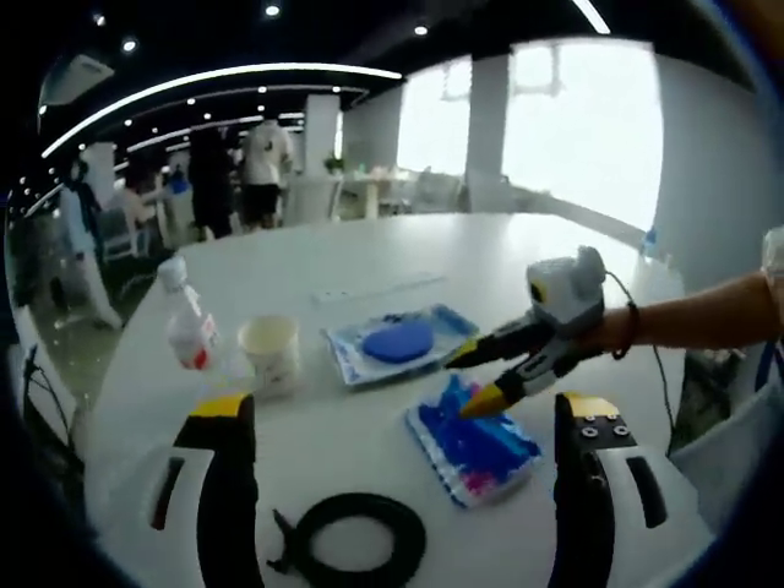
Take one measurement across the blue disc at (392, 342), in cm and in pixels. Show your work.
Actual size ≈ 10.2 cm
Edge pixels: (360, 347), (432, 338)
Size in pixels = √((432 - 360)² + (347 - 338)²) = 73 px
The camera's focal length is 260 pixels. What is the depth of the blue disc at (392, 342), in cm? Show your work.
Distance = focal length · actual size / size in pixels = 260 · 10.2 / 73 = 36.3 cm
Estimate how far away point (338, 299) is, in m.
0.475
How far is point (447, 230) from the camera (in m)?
0.976
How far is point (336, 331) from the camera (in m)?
0.381
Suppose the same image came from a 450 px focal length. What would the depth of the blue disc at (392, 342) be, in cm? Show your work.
Distance = focal length · actual size / size in pixels = 450 · 10.2 / 73 = 62.9 cm
